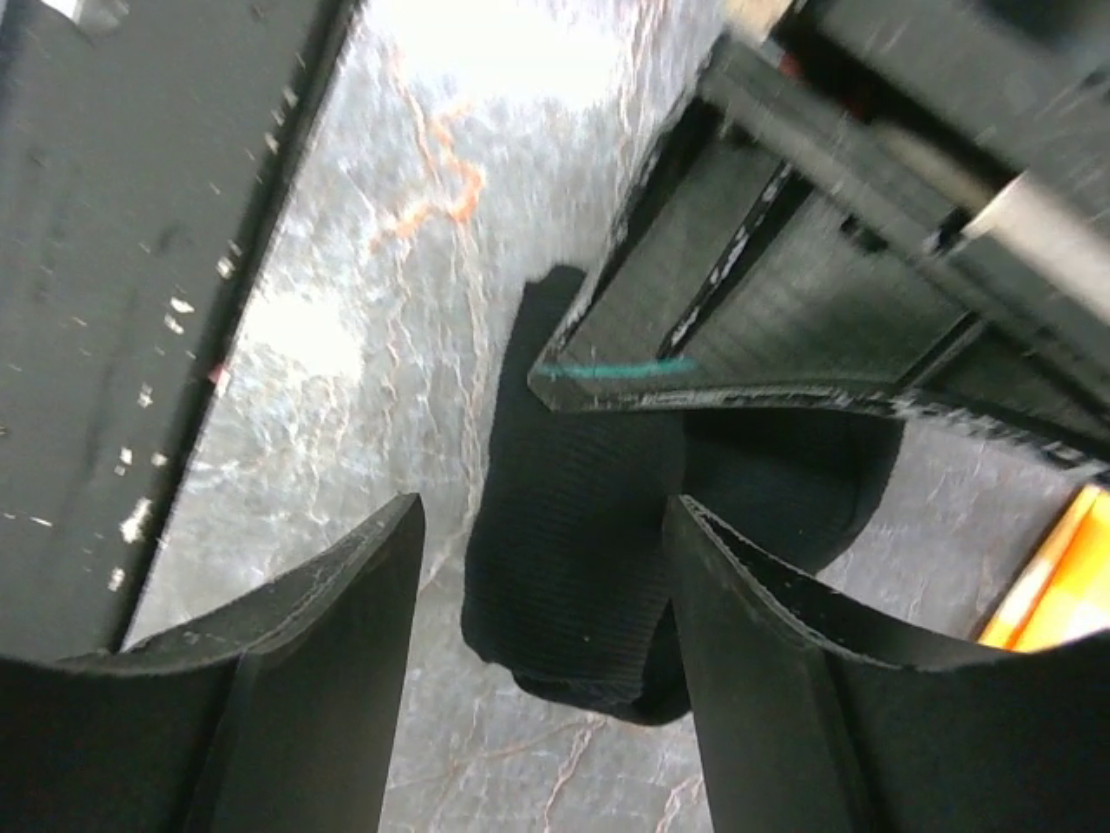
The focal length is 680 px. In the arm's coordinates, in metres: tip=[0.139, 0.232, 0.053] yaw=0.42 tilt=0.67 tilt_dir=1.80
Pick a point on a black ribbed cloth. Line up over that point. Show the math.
Black ribbed cloth: pixel (568, 597)
Where the gripper would land: (534, 493)
Gap right in the picture ~ 0.007 m
Gap up in the picture ~ -0.024 m
Picture right, in the arm's axes = (cos(yaw), sin(yaw)) = (cos(0.42), sin(0.42)) = (0.913, 0.408)
Picture up, in the arm's axes = (-sin(yaw), cos(yaw)) = (-0.408, 0.913)
Move = gap right * picture right + gap up * picture up = 0.007 * (0.913, 0.408) + (-0.024) * (-0.408, 0.913) = (0.016, -0.019) m
New position = tip + move = (0.139, 0.232) + (0.016, -0.019) = (0.155, 0.213) m
Distance to move = sqrt(0.016**2 + (-0.019)**2) = 0.025 m
Already lined up (within 0.02 m)? 0.025 >= 0.02, so no
